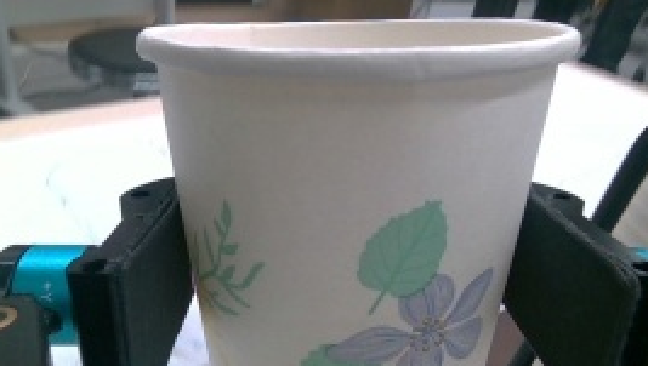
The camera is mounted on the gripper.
What distance is the point at (532, 132) from the camera at? Reply in plain English.
The point at (532, 132) sits about 7.7 cm away.
Point to the flowered cup.
(355, 248)
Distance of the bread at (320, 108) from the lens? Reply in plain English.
No bread in view, so I can't say.
Need to know if the point at (542, 306) is further from the camera than the point at (275, 15).
No.
